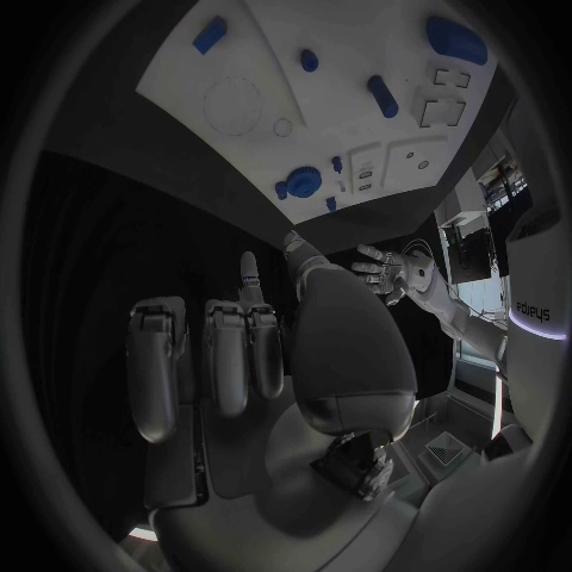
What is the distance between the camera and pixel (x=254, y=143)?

17.1 centimetres

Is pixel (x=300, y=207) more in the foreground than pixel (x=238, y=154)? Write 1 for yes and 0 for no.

0

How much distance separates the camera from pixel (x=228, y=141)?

15.8 centimetres

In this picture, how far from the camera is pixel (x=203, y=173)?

19.8 centimetres

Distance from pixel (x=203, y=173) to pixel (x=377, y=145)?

25.8 centimetres

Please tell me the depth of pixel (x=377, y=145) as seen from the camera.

17.5 centimetres

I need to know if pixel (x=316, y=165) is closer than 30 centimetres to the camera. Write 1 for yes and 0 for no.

1

